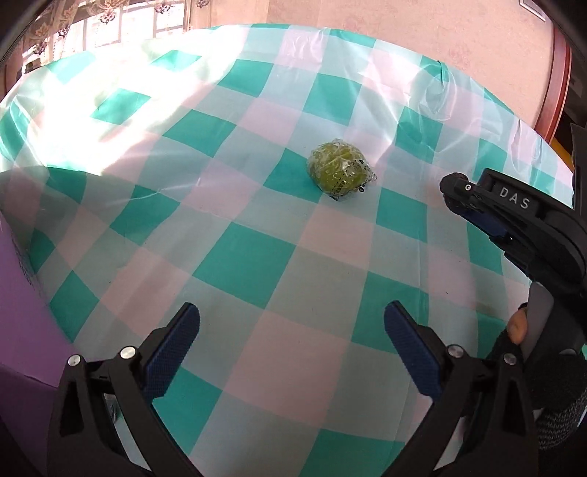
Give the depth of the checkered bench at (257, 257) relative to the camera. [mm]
About 162 mm.
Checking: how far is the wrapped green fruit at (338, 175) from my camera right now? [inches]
About 7.8 in.
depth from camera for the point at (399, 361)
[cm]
About 11.8 cm.
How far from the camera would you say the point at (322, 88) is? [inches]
About 8.7 in.
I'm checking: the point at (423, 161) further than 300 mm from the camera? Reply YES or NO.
NO.
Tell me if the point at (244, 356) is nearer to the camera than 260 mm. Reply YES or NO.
YES.
